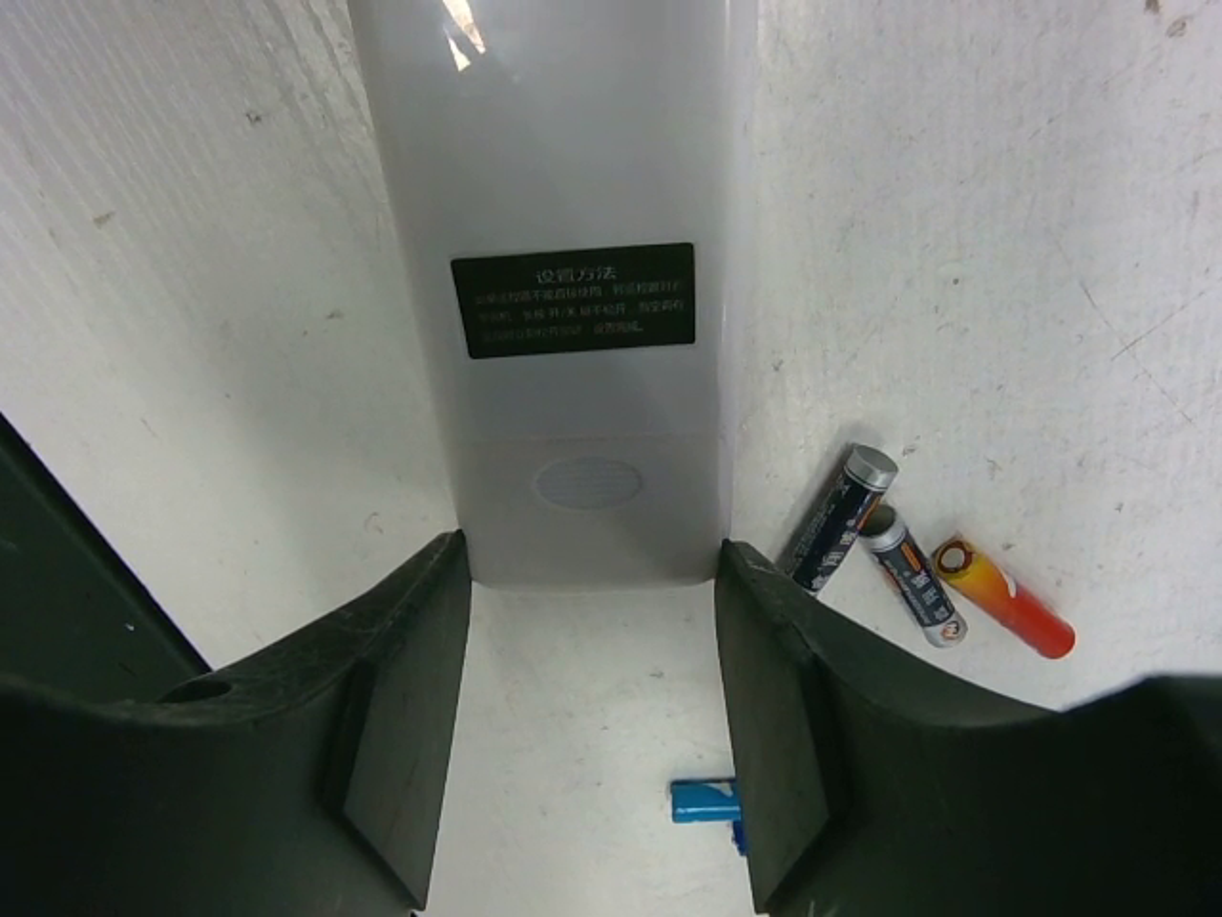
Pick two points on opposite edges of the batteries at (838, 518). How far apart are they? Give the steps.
Real span: about 1.1 cm
Edges: (814, 503), (859, 531)
Span in pixels = sqrt((859 - 814)^2 + (531 - 503)^2) = 53 px
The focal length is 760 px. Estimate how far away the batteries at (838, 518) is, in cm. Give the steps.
Depth = focal length * real span / span in pixels = 760 * 1.1 / 53 = 15.8 cm
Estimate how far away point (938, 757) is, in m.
0.05
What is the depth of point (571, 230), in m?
0.11
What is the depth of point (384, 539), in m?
0.17
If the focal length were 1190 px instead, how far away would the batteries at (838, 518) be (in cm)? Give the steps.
Depth = focal length * real span / span in pixels = 1190 * 1.1 / 53 = 24.7 cm
